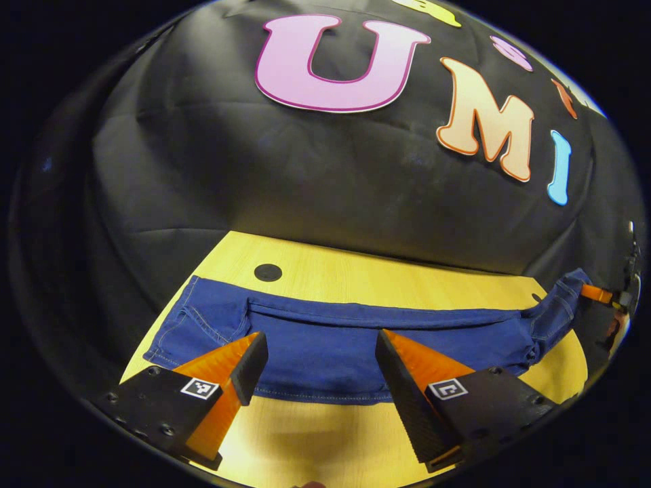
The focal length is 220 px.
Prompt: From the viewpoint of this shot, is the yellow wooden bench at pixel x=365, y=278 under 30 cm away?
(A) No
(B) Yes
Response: (A)

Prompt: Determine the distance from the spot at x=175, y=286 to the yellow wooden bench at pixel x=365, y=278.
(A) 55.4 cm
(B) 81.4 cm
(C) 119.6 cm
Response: (A)

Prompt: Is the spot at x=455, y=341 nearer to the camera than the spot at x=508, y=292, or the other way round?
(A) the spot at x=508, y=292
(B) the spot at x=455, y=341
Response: (B)

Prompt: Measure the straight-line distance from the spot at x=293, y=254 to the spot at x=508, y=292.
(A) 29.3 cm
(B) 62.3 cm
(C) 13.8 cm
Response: (B)

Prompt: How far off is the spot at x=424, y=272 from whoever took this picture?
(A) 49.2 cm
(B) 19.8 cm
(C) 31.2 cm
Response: (A)

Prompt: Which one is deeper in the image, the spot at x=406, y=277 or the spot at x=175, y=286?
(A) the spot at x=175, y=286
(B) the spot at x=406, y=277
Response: (A)

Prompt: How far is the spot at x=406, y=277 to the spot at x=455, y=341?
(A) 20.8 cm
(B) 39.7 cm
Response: (A)

